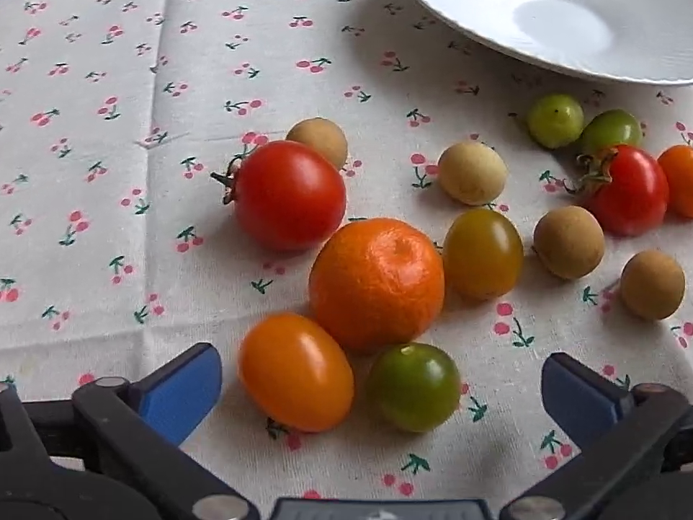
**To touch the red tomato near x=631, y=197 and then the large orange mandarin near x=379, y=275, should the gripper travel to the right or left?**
left

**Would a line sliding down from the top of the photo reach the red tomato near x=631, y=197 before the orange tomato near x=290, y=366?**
yes

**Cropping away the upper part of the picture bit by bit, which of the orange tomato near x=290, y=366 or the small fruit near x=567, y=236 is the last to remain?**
the orange tomato

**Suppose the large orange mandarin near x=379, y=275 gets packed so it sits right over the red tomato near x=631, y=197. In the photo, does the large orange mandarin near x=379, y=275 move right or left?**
right

